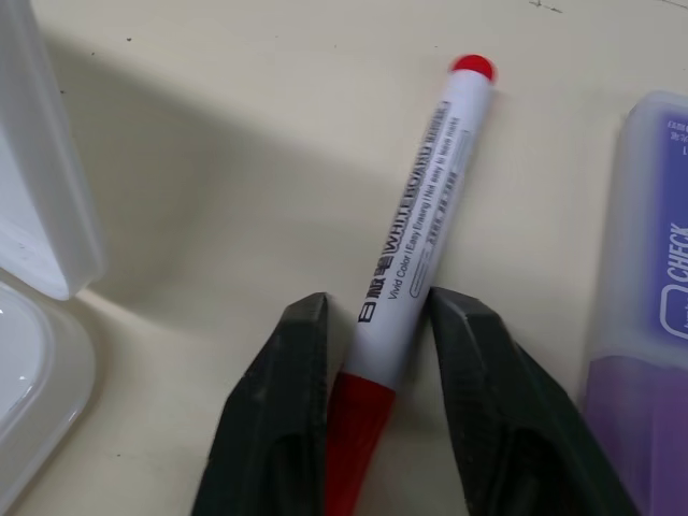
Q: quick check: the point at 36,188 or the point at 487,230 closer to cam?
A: The point at 36,188.
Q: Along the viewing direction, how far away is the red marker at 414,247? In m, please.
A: 0.101 metres.
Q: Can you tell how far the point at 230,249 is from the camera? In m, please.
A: 0.108 metres.
